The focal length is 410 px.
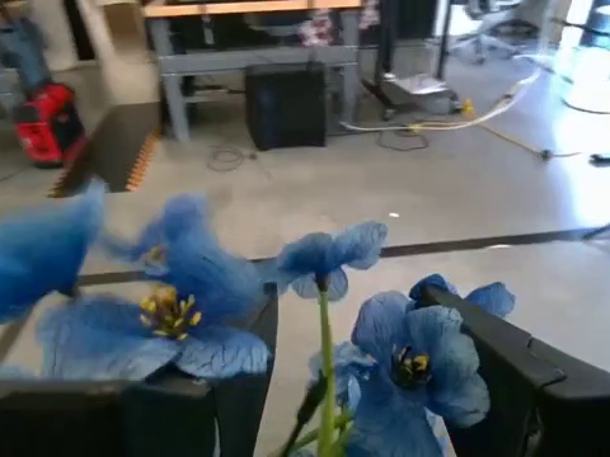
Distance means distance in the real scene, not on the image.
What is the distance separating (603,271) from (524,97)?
2.001 m

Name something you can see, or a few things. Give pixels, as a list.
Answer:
- green stem [327, 356]

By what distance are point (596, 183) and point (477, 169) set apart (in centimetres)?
61.5

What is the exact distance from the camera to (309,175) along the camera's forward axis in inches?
93.23

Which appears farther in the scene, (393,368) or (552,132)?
(552,132)

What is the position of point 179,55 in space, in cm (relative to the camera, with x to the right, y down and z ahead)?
(-74.8, -103.7, 246.9)

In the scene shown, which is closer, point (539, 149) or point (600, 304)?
point (600, 304)

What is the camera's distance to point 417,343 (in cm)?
8.7

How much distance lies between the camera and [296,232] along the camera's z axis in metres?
1.940

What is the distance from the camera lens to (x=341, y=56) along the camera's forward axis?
2.573 meters

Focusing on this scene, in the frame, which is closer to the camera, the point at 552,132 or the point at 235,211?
the point at 235,211

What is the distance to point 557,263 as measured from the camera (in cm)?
170.3

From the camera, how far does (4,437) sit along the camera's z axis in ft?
0.124

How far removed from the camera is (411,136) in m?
2.720

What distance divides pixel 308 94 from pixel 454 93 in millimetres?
1260

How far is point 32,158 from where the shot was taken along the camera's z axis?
2442mm

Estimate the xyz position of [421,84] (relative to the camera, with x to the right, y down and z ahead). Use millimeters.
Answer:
(876, -1086, 3085)

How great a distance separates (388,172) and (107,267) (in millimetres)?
1550
